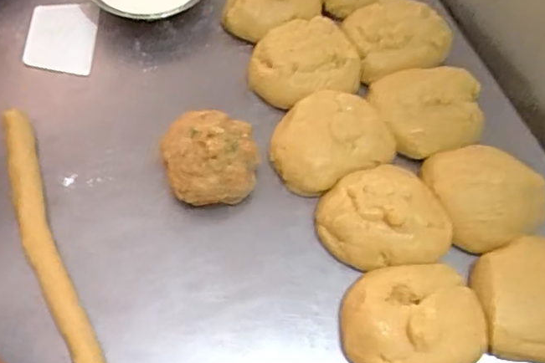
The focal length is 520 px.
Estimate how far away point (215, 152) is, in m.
0.600
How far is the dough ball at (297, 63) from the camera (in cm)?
71.0
